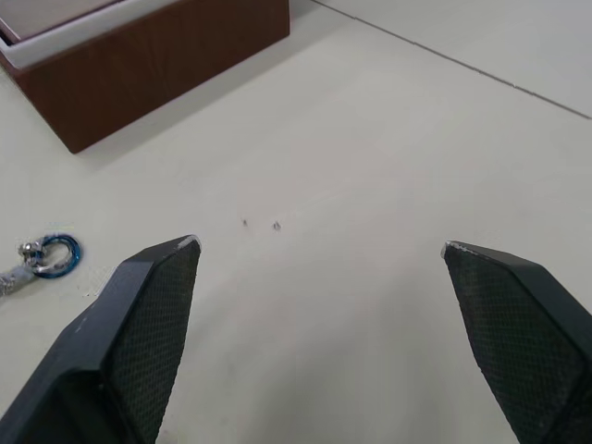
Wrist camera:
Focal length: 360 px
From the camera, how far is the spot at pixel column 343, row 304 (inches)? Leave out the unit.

5.4

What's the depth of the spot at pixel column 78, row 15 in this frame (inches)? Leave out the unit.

6.9

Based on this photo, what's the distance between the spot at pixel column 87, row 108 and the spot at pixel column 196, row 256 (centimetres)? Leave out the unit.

14.3

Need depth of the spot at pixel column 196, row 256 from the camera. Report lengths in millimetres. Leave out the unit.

100

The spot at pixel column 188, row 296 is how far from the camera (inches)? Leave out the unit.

3.6

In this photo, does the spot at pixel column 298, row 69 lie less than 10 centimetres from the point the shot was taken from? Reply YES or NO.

NO.

